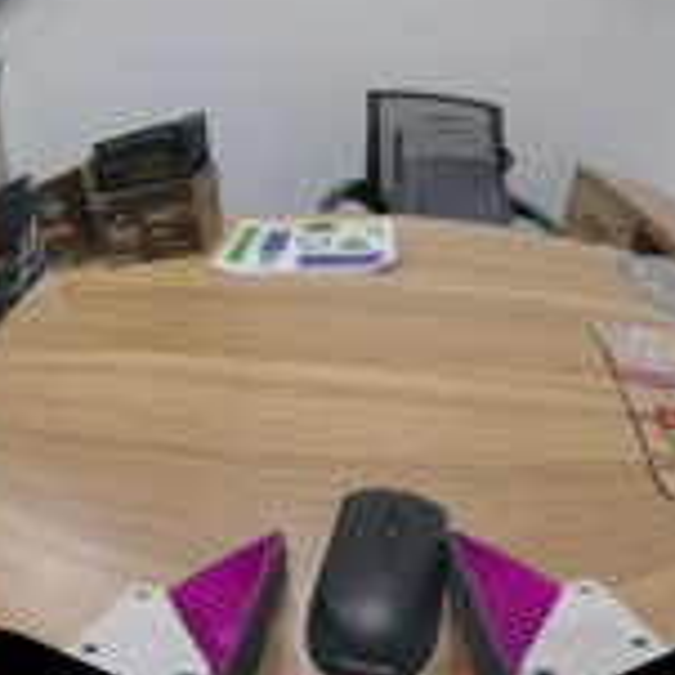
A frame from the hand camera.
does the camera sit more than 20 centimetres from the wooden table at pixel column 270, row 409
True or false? True
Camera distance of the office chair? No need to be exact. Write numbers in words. Ninety-seven centimetres
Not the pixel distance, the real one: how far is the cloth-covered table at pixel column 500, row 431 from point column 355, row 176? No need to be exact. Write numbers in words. Not in frame
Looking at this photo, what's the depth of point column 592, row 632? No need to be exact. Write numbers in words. Six centimetres
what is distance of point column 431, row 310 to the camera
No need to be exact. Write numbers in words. Thirty-five centimetres
